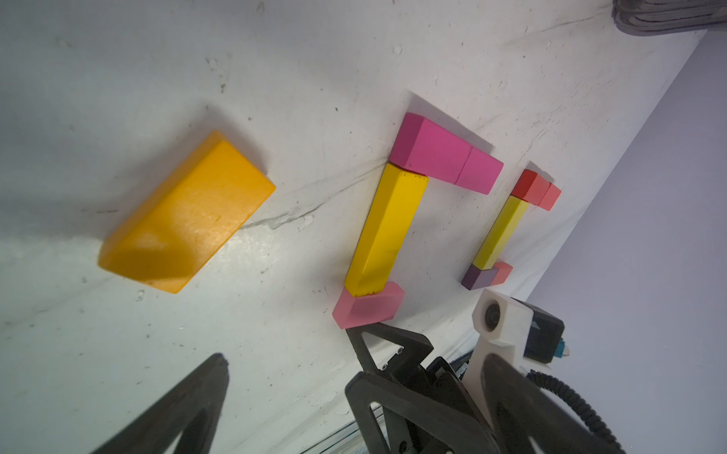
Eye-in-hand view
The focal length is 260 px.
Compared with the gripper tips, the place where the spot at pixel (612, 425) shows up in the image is lower.
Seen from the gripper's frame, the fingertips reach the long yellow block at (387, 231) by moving 0.020 m to the right, 0.007 m up and 0.087 m forward.
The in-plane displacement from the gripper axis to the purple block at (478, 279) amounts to 0.149 m to the right and 0.113 m down.
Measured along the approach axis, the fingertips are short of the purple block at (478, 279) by 0.190 m.
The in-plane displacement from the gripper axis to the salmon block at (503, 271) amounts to 0.207 m to the right and 0.131 m down.
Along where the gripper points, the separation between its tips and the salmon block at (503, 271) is 0.231 m.
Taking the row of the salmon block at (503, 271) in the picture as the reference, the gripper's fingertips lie below it.
